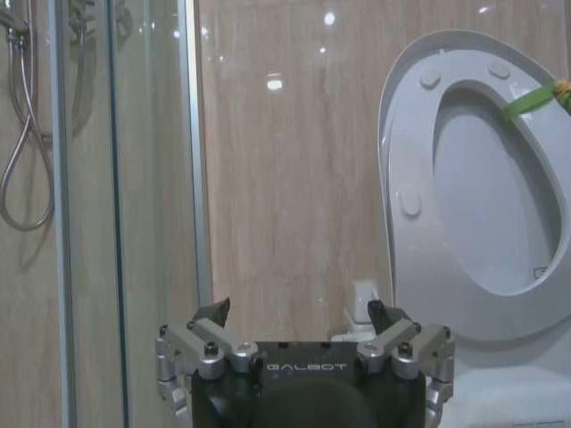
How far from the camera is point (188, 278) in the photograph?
2.378 feet

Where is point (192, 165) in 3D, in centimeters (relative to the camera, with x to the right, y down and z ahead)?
(-24.2, -10.3, 75.1)

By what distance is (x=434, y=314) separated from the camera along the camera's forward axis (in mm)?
448

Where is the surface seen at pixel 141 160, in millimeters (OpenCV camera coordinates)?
(-255, -76, 512)

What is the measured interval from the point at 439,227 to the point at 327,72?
509 mm

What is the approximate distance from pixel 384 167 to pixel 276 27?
0.528 metres

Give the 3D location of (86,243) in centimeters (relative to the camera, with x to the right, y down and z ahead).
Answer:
(-25.3, 2.5, 36.9)

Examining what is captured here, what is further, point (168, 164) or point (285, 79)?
point (285, 79)

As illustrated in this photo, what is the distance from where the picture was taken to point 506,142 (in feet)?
1.823

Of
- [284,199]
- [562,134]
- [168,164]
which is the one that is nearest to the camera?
[562,134]

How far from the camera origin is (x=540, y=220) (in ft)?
1.693

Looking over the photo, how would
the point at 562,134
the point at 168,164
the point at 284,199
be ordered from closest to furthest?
the point at 562,134, the point at 168,164, the point at 284,199

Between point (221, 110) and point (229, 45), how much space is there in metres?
0.149

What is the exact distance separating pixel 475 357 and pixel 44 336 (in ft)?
3.472

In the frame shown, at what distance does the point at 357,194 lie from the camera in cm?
79.9

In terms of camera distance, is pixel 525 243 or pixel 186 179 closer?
pixel 525 243

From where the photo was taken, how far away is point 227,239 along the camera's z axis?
778mm

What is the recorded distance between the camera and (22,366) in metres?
0.827

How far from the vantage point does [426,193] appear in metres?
0.477

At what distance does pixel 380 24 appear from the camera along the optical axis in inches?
33.28

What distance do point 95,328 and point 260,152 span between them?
522 millimetres

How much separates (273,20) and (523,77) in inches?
24.36
